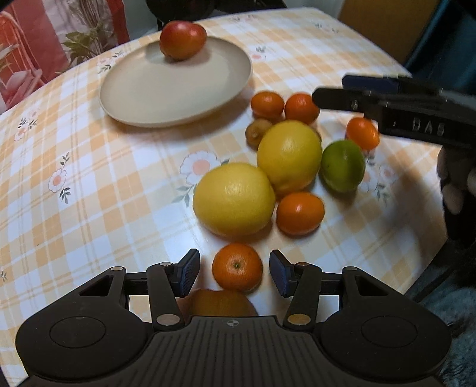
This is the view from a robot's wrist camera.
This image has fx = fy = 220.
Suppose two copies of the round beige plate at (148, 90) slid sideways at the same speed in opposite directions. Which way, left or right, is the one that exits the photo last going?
right
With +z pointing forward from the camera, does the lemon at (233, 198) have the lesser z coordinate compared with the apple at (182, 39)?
yes
